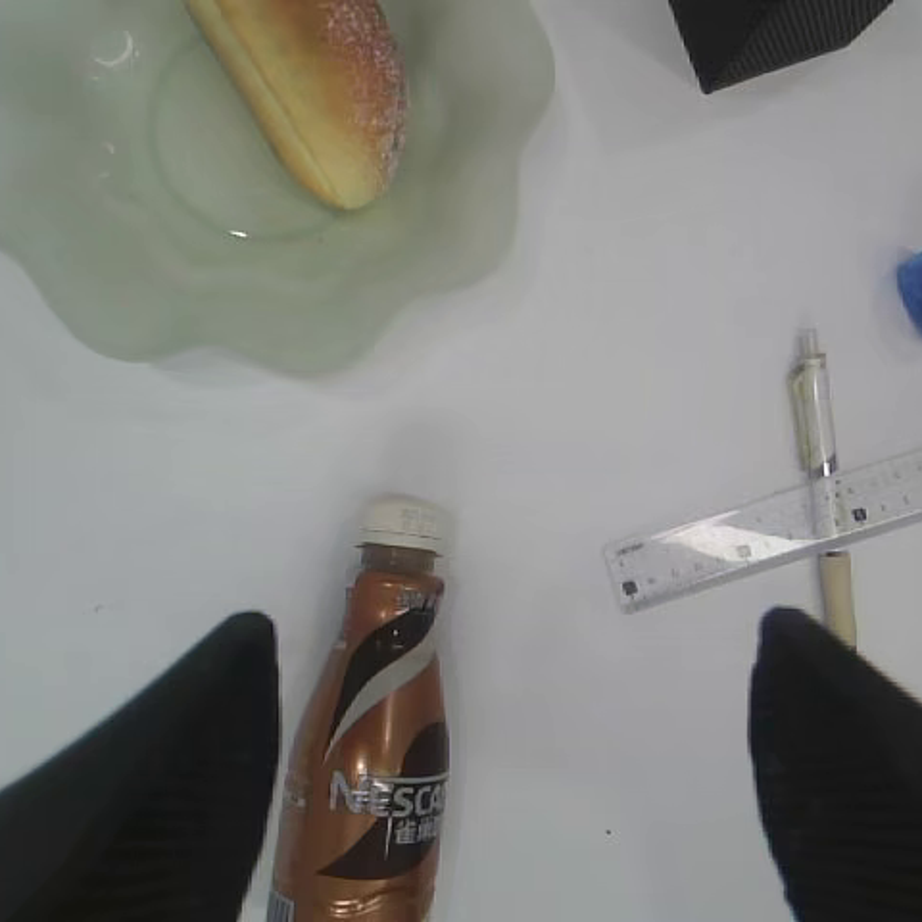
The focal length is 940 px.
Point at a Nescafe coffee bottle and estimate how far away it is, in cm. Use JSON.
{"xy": [363, 805], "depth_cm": 32.2}
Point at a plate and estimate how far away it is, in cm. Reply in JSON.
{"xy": [98, 148], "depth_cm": 37.3}
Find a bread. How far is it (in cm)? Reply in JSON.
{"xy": [315, 66], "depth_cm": 33.5}
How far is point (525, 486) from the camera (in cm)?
39.3
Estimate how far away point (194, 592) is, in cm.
37.7
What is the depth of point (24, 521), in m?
0.37
